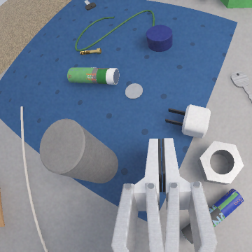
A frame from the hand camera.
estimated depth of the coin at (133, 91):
225 millimetres
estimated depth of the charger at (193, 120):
168 millimetres
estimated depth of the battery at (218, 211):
140 millimetres
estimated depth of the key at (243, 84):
192 millimetres
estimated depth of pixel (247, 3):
236 millimetres
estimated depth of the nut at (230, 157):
158 millimetres
